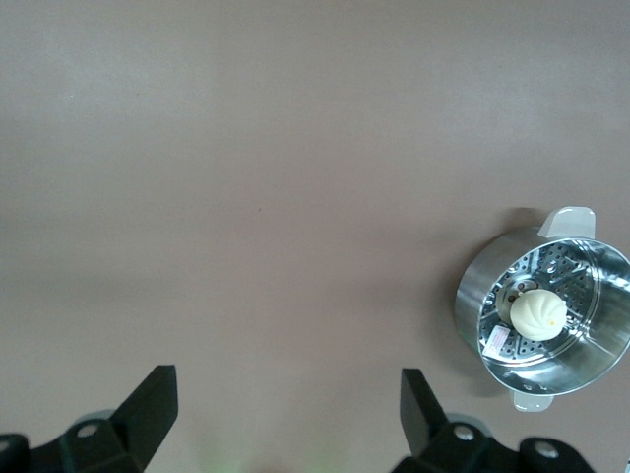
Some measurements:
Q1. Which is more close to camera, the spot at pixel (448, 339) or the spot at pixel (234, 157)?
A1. The spot at pixel (234, 157).

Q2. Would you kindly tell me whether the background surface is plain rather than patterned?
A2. Yes, it's plain.

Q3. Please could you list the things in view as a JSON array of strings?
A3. ["shiny metal steamer with pale handles", "white swirled bun-like object", "small pale label", "black gripper fingers", "plain greyish surface"]

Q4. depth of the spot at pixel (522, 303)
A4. 570 millimetres.

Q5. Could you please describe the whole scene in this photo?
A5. A shiny round metal steamer with a perforated base and two pale handles sits at the right on a plain greyish surface. Inside it is a white, swirled object that looks like a steamed bun, along with a small pale label. Two black gripper fingers reach in from the bottom of the view, and the rest of the surface is mostly empty.

